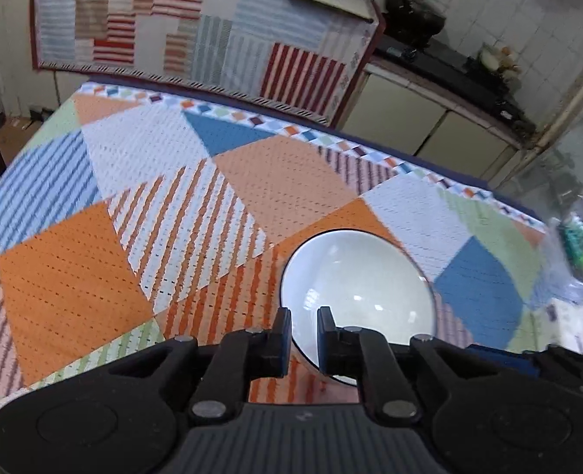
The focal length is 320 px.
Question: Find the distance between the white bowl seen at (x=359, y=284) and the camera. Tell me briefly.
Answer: Close to 23.7 cm.

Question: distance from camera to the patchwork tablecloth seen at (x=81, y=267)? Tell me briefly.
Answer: Close to 23.0 cm.

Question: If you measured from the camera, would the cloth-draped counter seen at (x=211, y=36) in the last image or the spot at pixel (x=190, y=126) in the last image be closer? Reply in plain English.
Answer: Going with the spot at pixel (x=190, y=126) in the last image.

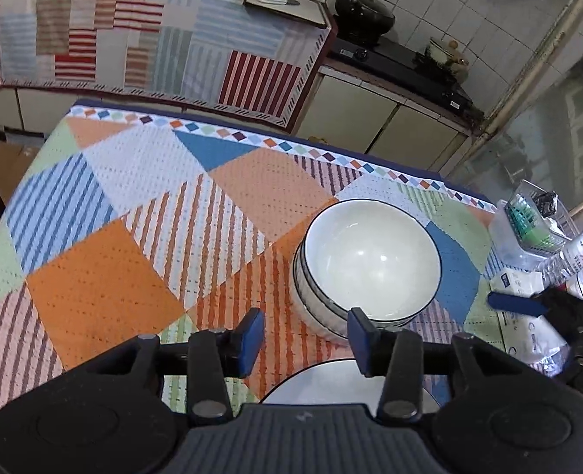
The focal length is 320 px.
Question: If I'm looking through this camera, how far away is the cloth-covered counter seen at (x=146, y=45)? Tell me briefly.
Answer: 90.6 cm, roughly.

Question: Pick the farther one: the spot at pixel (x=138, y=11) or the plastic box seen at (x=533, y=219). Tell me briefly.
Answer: The spot at pixel (x=138, y=11) is further away.

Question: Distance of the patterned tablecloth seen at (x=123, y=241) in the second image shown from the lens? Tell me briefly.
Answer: Its depth is about 29.6 cm.

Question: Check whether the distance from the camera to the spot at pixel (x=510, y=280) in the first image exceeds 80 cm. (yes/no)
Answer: no

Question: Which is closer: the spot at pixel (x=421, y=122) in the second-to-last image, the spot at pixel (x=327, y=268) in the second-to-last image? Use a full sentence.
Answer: The spot at pixel (x=327, y=268) in the second-to-last image is closer to the camera.

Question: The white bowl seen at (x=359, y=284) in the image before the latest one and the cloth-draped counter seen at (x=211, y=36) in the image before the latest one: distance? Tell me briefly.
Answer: Around 103.3 cm, point to point.

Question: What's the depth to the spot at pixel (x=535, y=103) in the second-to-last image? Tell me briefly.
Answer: 99.2 cm, roughly.

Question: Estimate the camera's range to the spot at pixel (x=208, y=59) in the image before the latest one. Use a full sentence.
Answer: The spot at pixel (x=208, y=59) in the image before the latest one sits about 99.0 cm away.

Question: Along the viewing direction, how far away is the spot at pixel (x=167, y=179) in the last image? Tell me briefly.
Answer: 35.7 cm from the camera.

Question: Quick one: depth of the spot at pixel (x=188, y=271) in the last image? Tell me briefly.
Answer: Its depth is about 30.4 cm.

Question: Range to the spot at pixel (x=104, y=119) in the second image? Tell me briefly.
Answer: I'd estimate 37.8 cm.

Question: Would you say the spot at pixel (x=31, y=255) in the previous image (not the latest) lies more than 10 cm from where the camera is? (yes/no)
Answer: yes

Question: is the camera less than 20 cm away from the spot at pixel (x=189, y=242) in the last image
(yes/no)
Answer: no

